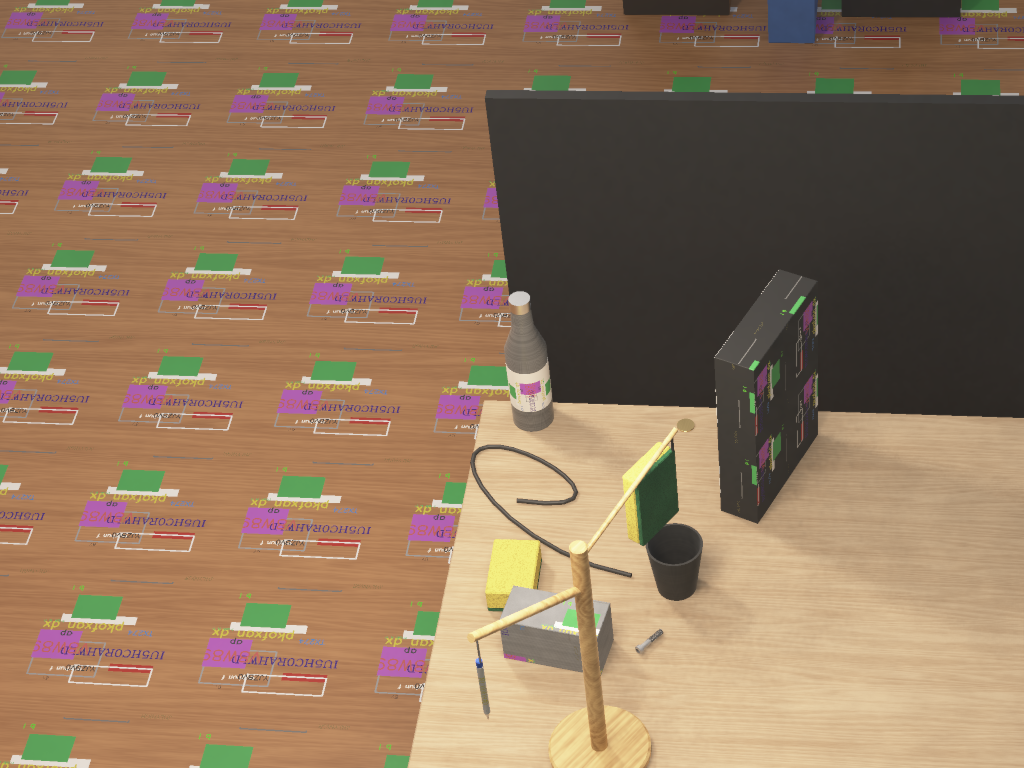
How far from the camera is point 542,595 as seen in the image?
118.19 inches

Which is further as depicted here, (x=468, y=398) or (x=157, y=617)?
(x=468, y=398)

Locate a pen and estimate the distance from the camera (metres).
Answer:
[483, 687], 2.610 metres

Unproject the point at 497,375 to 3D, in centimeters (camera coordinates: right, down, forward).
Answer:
(-2.8, -1.6, 444.4)

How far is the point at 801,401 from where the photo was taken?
3.160m

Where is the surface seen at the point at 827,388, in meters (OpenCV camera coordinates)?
(0.502, 0.007, 3.681)

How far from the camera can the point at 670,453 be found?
271.4 cm

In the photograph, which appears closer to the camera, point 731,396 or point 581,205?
point 731,396

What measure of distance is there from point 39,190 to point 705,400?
188.0cm

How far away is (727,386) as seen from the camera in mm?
3004

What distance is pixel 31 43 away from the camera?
17.687 ft

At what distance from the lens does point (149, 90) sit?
5215mm

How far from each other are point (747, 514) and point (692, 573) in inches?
6.40

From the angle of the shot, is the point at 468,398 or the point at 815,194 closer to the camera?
the point at 815,194

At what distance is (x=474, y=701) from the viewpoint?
2984 mm

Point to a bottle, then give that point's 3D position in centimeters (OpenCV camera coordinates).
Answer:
[527, 368], at (2.2, -2.2, 323.8)

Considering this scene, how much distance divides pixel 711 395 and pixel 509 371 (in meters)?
0.570

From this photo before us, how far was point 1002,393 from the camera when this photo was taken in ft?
11.928

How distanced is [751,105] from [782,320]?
43.0cm
